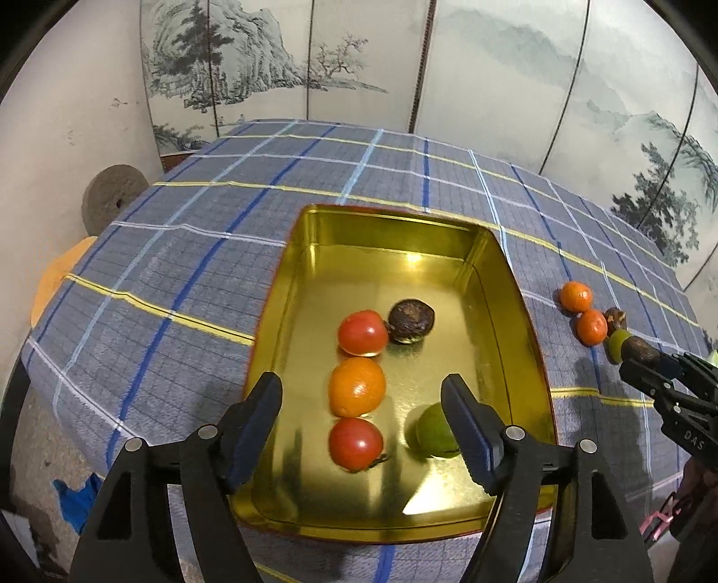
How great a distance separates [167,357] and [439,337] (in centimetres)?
21.9

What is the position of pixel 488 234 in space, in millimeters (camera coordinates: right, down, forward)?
(119, -62, 228)

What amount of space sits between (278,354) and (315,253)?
0.107m

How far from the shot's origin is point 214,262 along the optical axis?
0.795 feet

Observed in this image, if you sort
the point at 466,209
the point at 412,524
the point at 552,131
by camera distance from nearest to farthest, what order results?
1. the point at 412,524
2. the point at 466,209
3. the point at 552,131

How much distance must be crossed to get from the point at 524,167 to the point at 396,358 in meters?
0.958

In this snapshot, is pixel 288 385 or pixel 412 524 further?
pixel 288 385

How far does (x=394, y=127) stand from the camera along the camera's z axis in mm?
814

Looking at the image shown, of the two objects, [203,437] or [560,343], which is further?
[560,343]

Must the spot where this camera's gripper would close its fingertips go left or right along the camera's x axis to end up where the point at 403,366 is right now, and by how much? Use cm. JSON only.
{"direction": "right", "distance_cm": 3.2}

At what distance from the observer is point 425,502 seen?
135mm

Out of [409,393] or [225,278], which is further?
[225,278]

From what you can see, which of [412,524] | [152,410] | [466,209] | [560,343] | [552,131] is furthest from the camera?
[552,131]

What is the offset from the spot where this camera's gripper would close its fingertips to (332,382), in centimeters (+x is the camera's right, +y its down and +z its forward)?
(-1.5, 1.1, 2.4)

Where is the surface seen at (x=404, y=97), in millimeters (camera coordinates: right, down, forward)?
(150, -679, 716)

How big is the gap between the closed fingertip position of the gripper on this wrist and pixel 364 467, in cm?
5.7

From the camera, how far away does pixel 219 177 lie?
353 millimetres

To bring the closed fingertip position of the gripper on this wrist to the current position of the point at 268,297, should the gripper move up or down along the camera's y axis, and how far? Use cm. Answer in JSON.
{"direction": "up", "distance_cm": 3.8}

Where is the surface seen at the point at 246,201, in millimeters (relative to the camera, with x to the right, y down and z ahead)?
(-141, -127, 310)

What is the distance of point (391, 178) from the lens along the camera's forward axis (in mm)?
372

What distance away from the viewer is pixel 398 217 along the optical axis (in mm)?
235

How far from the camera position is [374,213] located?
0.763 ft

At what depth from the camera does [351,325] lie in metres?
0.181

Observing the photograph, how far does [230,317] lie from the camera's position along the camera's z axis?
20.6 centimetres

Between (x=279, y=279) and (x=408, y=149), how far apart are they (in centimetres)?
42.2

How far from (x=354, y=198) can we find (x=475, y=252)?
0.534 ft

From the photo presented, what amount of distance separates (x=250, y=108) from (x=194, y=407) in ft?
4.276
